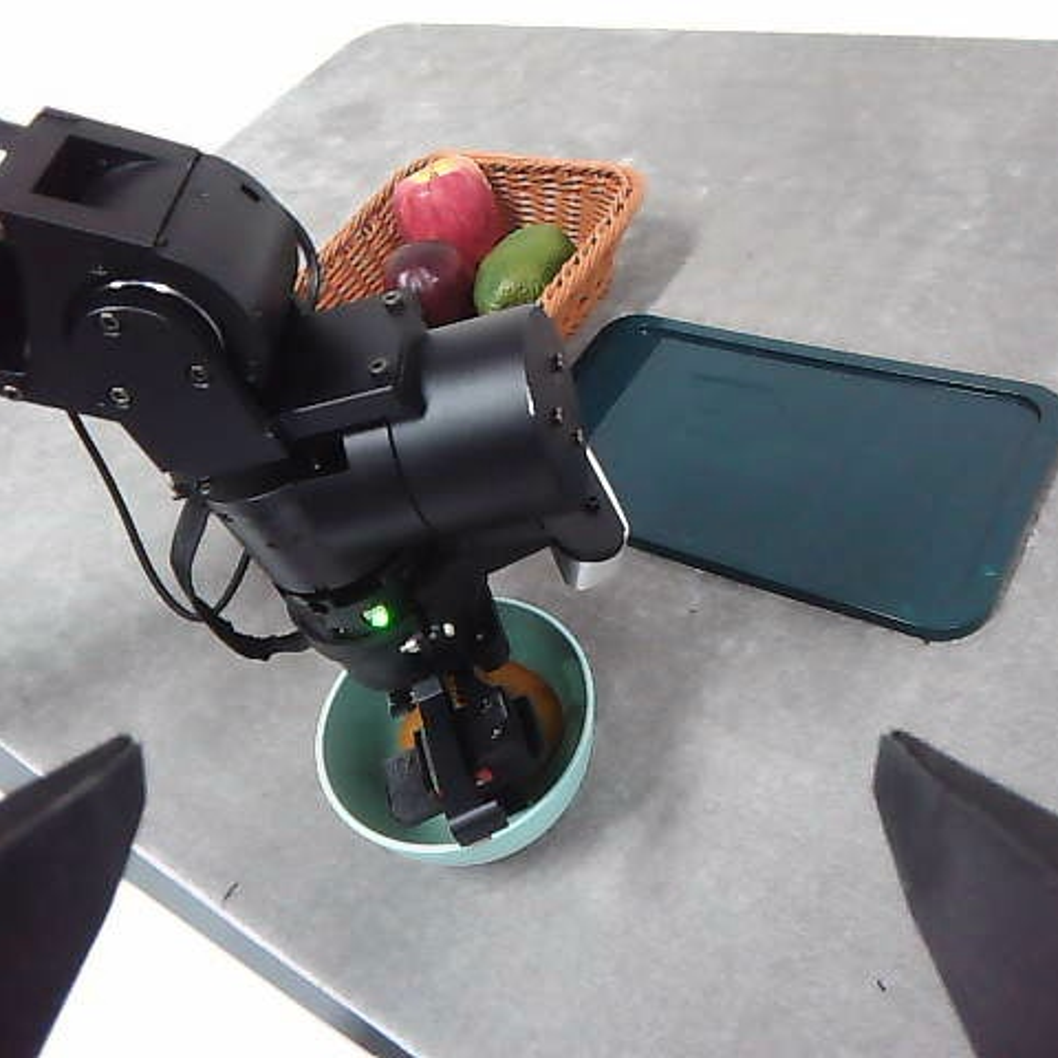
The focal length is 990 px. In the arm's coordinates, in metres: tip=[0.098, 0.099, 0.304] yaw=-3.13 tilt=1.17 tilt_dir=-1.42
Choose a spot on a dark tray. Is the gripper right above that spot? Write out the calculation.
Dark tray: at (825, 474)
Going straight down, the gripper lands: below the picture
Gap right in the picture: about 0.087 m
Gap up in the picture: about 0.312 m
Picture right, in the arm's axes = (cos(yaw), sin(yaw)) = (cos(-3.13), sin(-3.13)) = (-1.000, -0.012)
Picture up, in the arm's axes = (-sin(yaw), cos(yaw)) = (0.012, -1.000)
Move = gap right * picture right + gap up * picture up = 0.087 * (-1.000, -0.012) + 0.312 * (0.012, -1.000) = (-0.083, -0.313) m
Target = tip + move = (0.098, 0.099) + (-0.083, -0.313) = (0.015, -0.214) m
Distance to move = sqrt((-0.083)^2 + (-0.313)^2) = 0.324 m
Lined up (within 0.02 m)? 0.324 >= 0.02, so no
